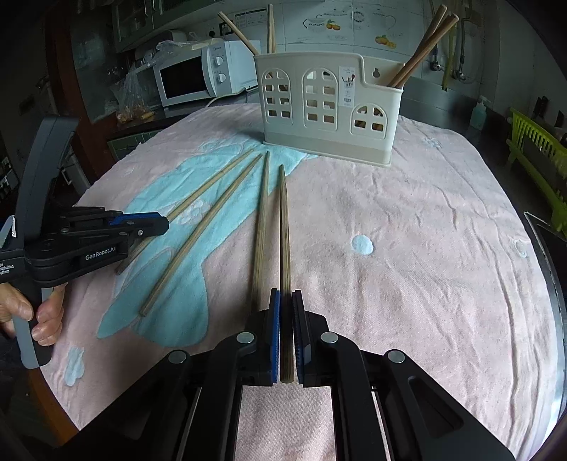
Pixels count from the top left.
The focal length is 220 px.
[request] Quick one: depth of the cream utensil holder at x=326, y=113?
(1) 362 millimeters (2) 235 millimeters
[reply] (2)
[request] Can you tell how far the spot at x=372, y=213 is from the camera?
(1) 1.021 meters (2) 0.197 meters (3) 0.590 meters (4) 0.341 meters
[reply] (2)
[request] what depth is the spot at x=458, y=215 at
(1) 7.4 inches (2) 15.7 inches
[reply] (1)
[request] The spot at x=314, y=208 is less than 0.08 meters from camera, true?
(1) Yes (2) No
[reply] (2)
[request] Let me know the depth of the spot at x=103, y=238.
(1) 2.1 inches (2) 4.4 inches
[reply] (2)
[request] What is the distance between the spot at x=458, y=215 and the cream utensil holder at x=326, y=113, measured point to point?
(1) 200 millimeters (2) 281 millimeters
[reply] (1)
